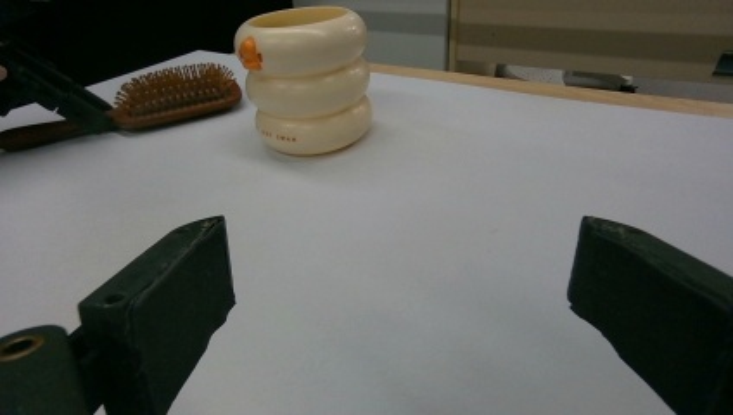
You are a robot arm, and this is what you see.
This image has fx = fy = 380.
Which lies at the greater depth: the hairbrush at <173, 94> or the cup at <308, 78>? hairbrush
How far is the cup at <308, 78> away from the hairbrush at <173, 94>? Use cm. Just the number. 20.2
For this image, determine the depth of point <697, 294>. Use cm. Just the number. 6.4
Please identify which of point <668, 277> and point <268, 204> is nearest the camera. point <668, 277>
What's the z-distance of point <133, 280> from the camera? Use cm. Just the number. 6.4
